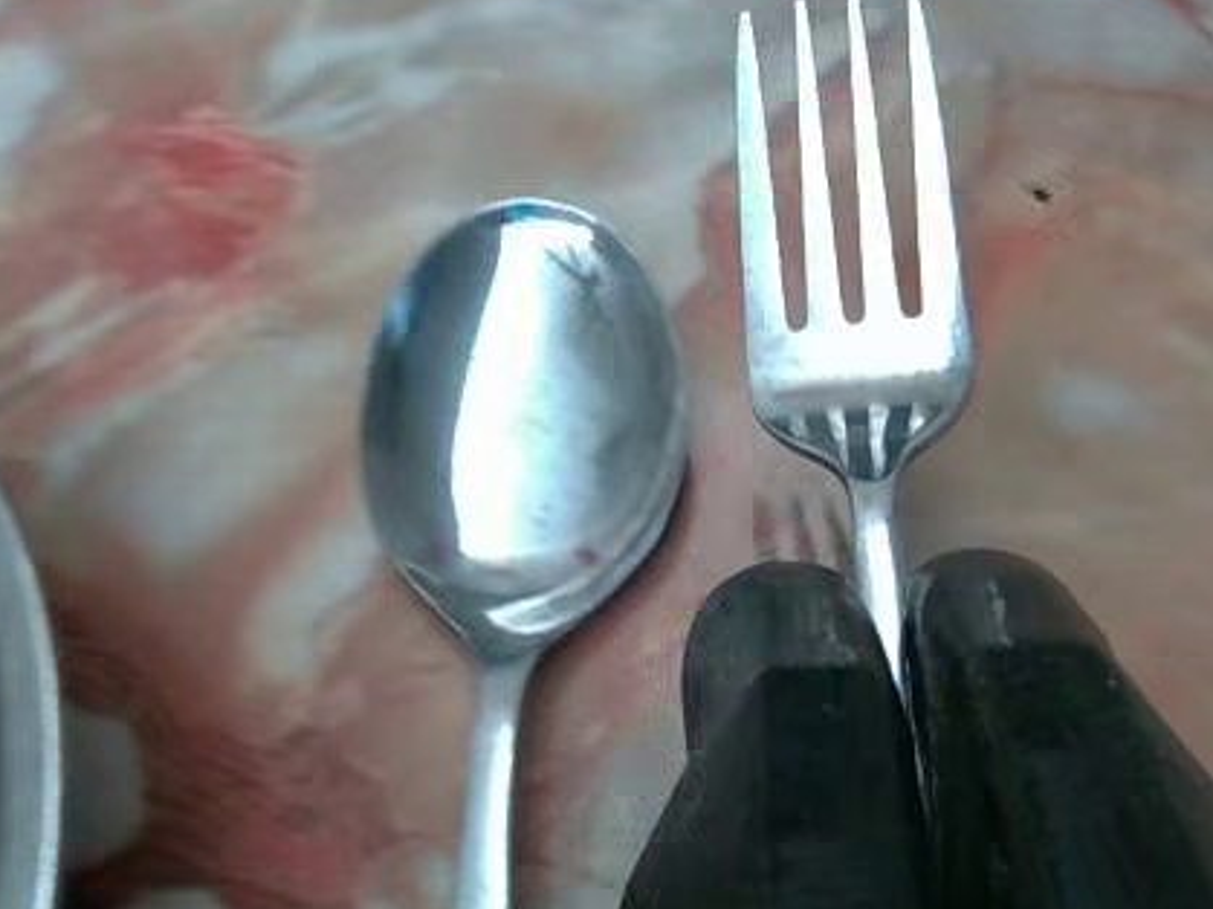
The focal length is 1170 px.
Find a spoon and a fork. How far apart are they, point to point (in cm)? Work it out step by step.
Spoon: at (522, 395), depth ≈ 13.7 cm
Fork: at (864, 392), depth ≈ 13.0 cm
Gap across the image ≈ 3.9 cm
Depth gap = 13.7 − 13.0 = 0.7 cm
Straight-line distance = √(gap across the image² + depth gap²) = √(3.9² + 0.7²) = 4.0 cm
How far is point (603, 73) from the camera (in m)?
0.20
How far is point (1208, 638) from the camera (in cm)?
13.8
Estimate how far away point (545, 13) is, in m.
0.21
